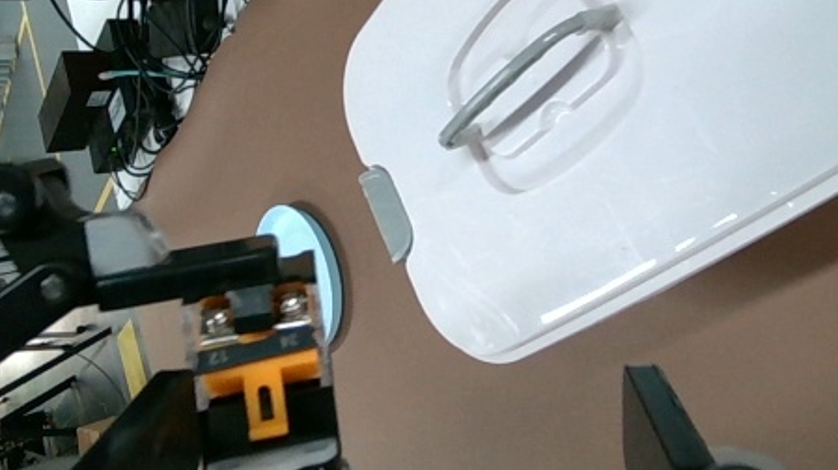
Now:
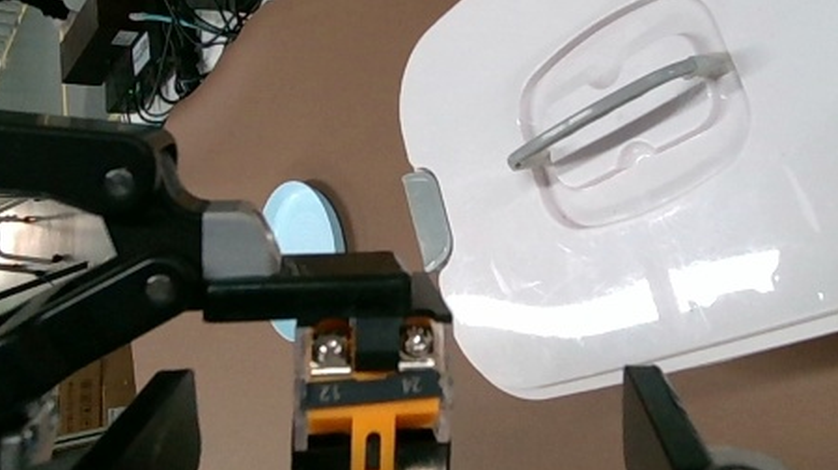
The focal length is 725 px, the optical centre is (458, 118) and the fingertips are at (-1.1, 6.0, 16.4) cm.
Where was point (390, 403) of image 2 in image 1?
[273, 359]
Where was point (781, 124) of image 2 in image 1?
[669, 60]
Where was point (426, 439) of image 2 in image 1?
[312, 386]
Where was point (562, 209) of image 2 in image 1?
[501, 179]
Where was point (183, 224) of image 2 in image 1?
[69, 233]
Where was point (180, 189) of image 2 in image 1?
[68, 205]
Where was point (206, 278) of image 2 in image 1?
[95, 275]
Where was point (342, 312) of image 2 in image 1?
[218, 287]
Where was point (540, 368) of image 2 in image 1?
[506, 331]
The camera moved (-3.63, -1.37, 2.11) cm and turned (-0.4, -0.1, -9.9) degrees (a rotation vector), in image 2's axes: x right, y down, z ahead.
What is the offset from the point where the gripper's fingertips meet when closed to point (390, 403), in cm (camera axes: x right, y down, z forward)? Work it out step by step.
In image 1: (273, 359)
Lens distortion: small
With the camera's turn undone = (273, 359) rotated by (0.4, 0.1, 9.9) degrees = (237, 318)
Disparity in x = 237 − 390 = -153 px
Pixels from centre = 237 − 458 = -221 px
Depth = (focal length × move right − pixels from centre × move ahead) ÷ disparity = (725 × (-3.63) − (-221) × 2.11) ÷ (-153) = (-2631.75 − (-466.31)) ÷ (-153) = -2165.44 ÷ (-153) = 14.2 cm
Right of the camera = (x − centre x) × depth ÷ focal length = (390 − 458) × 14.2 ÷ 725 = -1.3 cm
Down from the camera = (y − centre y) × depth ÷ focal length = (403 − 118) × 14.2 ÷ 725 = 5.6 cm
From the fingertips = (right, down, depth) − fingertips = (-1.3, 5.6, 14.2) − (-1.1, 6.0, 16.4) = (-0.2, -0.4, -2.2) cm
If I closed now, would that point be between the fingertips? yes
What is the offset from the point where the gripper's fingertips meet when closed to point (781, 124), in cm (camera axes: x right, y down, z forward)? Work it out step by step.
In image 1: (669, 60)
Lens distortion: small
With the camera's turn undone = (669, 60) rotated by (0.4, 0.1, 9.9) degrees = (678, 92)
Disparity in x = 678 − 781 = -103 px
Pixels from centre = 678 − 458 = 220 px
Depth = (focal length × move right − pixels from centre × move ahead) ÷ disparity = (725 × (-3.63) − 220 × 2.11) ÷ (-103) = (-2631.75 − 464.2) ÷ (-103) = -3095.95 ÷ (-103) = 30.1 cm
Right of the camera = (x − centre x) × depth ÷ focal length = (781 − 458) × 30.1 ÷ 725 = 13.4 cm
Down from the camera = (y − centre y) × depth ÷ focal length = (124 − 118) × 30.1 ÷ 725 = 0.2 cm
From the fingertips = (right, down, depth) − fingertips = (13.4, 0.2, 30.1) − (-1.1, 6.0, 16.4) = (14.5, -5.8, 13.7) cm
If I closed now, would that point be between the fingertips? no
